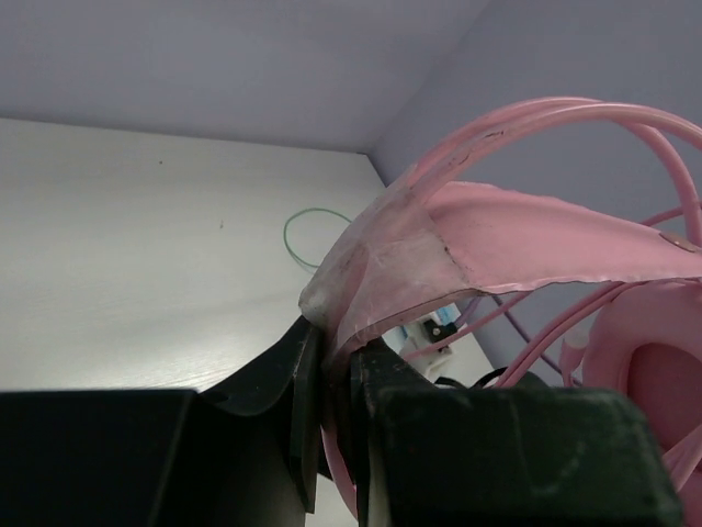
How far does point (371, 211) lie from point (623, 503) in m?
0.10

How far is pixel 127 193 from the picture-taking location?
60.1 centimetres

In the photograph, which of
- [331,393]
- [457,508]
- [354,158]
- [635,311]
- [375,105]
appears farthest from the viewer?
[354,158]

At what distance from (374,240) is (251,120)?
29.01 inches

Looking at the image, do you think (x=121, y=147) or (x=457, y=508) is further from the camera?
(x=121, y=147)

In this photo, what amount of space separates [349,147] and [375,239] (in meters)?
0.92

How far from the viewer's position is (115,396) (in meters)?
0.04

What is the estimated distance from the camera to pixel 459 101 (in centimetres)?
86.2

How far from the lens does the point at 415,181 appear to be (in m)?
0.12

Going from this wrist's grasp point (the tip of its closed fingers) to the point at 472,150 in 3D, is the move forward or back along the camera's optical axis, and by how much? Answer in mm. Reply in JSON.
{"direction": "back", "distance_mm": 28}

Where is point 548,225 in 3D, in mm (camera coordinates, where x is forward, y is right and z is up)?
(115, 52, 12)

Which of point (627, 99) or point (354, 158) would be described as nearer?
point (627, 99)

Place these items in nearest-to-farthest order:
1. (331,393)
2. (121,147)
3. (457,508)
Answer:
(457,508)
(331,393)
(121,147)

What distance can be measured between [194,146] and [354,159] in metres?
0.39

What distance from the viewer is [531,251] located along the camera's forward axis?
10.8 centimetres

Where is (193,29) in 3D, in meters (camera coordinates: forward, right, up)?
(0.579, -0.219, 0.327)

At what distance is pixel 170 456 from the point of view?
3.2 centimetres

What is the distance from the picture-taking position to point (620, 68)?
2.155 ft

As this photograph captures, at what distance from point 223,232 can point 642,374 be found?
593 millimetres

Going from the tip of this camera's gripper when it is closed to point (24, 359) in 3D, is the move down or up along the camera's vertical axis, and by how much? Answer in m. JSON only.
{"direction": "down", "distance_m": 0.074}

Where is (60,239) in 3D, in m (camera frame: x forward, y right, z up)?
(0.513, -0.354, 0.036)

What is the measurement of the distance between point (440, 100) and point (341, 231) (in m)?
0.35

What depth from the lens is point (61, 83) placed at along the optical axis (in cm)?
56.4

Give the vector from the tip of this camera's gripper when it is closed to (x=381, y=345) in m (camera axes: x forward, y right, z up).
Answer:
(-0.045, 0.012, -0.002)

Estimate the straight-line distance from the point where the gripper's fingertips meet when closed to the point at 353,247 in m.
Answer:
0.04

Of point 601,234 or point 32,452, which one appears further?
point 601,234

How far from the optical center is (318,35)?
682 mm
